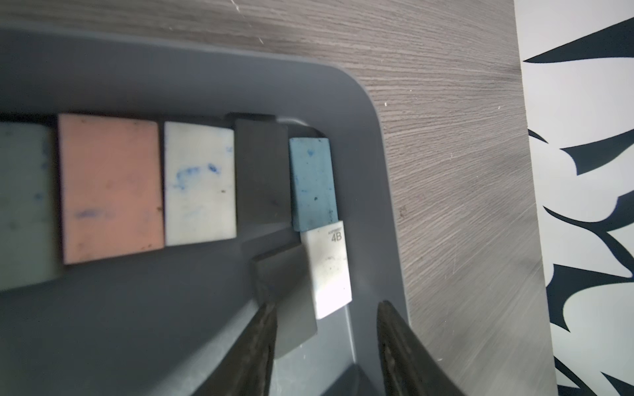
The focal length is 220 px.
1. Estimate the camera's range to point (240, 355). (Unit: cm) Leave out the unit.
6.5
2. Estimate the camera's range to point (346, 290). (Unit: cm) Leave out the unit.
12.1
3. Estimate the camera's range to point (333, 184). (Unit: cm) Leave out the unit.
12.0
